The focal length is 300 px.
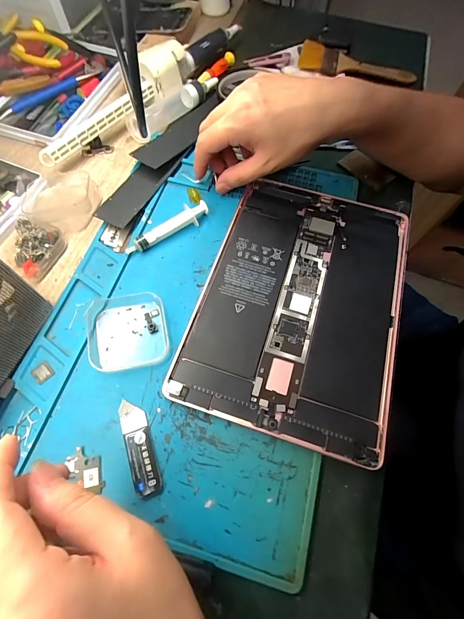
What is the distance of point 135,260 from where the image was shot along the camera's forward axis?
290 millimetres

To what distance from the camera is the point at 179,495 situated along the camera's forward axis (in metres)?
0.212

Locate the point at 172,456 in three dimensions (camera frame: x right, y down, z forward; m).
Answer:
(-0.044, 0.109, 0.222)

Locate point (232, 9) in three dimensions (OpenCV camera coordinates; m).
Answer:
(0.002, -0.492, 0.491)

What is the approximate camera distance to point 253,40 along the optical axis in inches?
17.44

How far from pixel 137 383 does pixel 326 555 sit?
0.594ft

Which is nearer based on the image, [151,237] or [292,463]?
[292,463]

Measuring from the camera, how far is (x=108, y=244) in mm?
292

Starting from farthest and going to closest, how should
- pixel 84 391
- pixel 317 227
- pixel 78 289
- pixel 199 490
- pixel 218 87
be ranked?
pixel 218 87
pixel 317 227
pixel 78 289
pixel 84 391
pixel 199 490

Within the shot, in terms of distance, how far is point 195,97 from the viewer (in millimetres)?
371

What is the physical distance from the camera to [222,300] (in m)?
0.271

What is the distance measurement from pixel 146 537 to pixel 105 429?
10.8cm

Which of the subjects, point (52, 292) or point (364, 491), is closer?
point (364, 491)

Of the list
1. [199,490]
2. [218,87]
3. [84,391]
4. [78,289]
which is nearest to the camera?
[199,490]

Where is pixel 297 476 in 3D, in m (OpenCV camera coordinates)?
(0.048, 0.122, 0.218)

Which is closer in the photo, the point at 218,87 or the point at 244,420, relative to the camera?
the point at 244,420

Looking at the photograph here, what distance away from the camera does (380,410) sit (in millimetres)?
237

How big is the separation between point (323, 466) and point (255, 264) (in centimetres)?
17.8

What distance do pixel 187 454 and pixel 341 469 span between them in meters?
0.115

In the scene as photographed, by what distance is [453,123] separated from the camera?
11.41 inches

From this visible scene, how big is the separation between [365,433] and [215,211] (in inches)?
9.68

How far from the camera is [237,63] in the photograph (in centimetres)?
39.4

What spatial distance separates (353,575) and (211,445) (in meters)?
0.125
